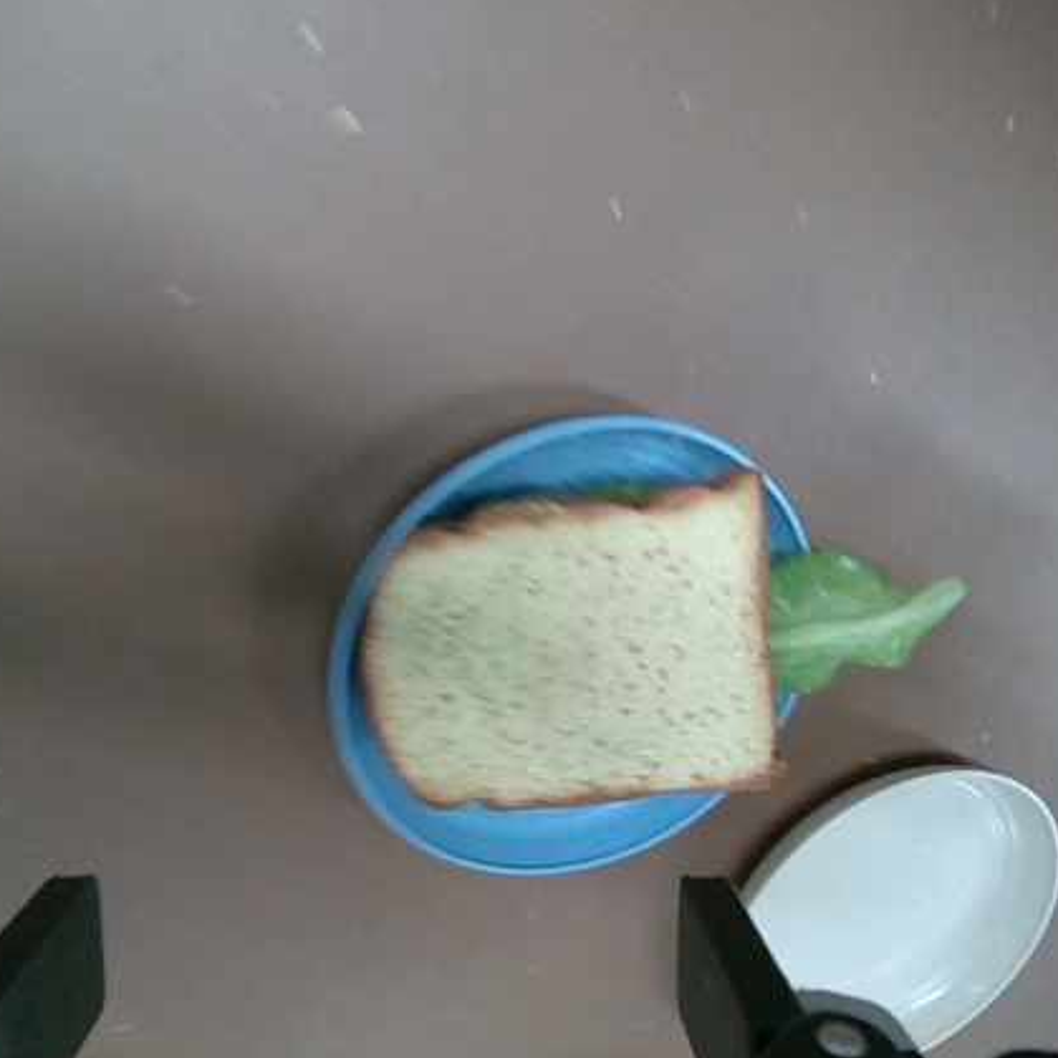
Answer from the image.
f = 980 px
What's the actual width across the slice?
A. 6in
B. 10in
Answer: A
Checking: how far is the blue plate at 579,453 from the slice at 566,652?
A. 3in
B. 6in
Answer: A
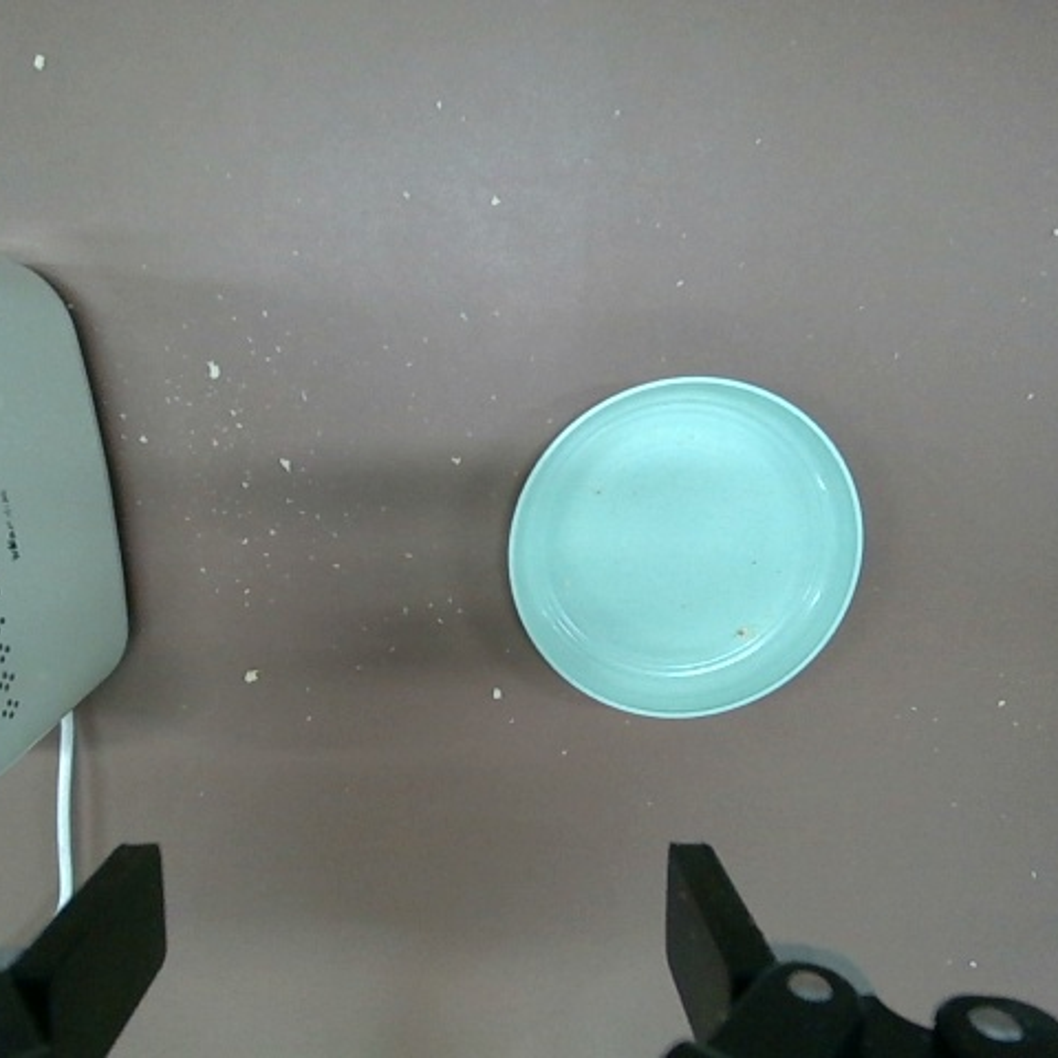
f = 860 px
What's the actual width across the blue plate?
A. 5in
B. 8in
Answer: B
